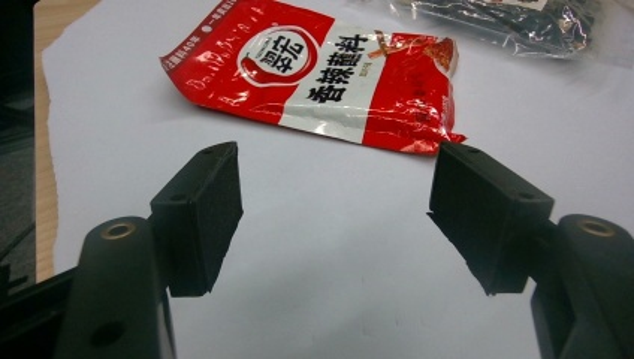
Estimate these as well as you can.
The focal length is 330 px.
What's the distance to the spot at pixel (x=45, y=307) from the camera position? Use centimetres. Approximately 6.4cm.
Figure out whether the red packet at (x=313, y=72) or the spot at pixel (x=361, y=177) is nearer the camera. The spot at pixel (x=361, y=177).
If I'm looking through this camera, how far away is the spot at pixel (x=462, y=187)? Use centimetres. 9.4cm from the camera.
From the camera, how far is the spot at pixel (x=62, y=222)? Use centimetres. Maybe 17.8cm.
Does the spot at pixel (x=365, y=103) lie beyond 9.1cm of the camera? Yes
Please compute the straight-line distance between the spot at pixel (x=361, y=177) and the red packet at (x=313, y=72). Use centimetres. It comes to 10.7cm.
